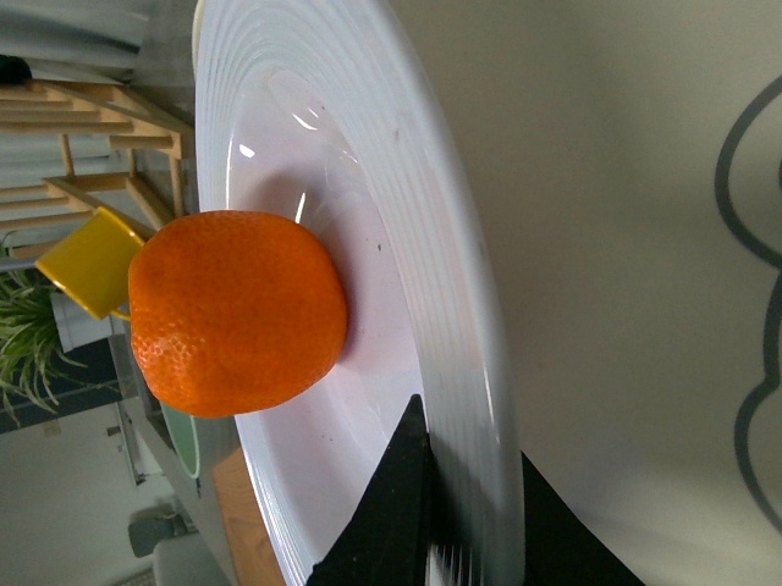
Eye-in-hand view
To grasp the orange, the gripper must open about 6.4 cm.
